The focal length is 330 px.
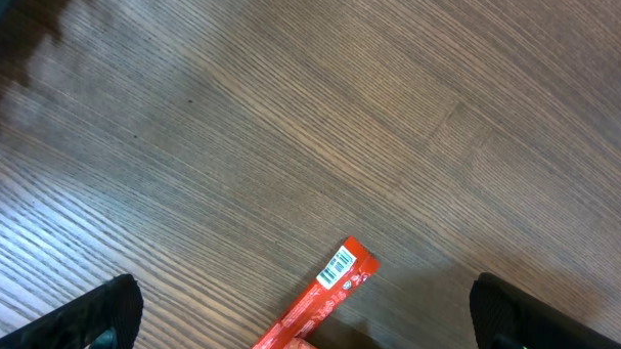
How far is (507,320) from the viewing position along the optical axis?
78 mm

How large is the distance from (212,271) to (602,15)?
362mm

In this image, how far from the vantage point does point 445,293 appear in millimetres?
277

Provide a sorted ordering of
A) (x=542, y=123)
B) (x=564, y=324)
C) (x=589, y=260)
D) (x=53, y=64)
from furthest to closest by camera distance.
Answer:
(x=589, y=260)
(x=542, y=123)
(x=53, y=64)
(x=564, y=324)

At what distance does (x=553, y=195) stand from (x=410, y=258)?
13.2 centimetres

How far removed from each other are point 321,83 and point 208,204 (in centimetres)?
12.2

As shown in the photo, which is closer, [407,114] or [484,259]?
[407,114]

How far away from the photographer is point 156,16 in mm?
224

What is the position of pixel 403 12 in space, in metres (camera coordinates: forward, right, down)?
(0.242, 0.068, -0.118)

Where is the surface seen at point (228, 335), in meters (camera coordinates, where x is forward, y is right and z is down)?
(0.261, -0.065, 0.127)

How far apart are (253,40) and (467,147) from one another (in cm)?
18.2

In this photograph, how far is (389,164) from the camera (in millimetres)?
256

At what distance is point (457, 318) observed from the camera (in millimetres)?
281

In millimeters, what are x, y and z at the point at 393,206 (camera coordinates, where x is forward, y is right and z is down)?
(261, 65, 25)

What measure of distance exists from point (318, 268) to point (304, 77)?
146 mm

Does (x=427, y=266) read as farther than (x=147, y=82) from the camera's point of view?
Yes

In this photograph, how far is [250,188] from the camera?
0.247 m

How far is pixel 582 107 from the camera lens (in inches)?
10.55

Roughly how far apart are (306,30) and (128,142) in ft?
0.489

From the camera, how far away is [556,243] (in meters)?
0.282

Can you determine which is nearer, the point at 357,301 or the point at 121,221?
the point at 121,221

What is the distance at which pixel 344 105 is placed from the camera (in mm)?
246

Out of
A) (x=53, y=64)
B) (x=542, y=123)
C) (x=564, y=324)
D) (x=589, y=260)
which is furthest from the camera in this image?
(x=589, y=260)
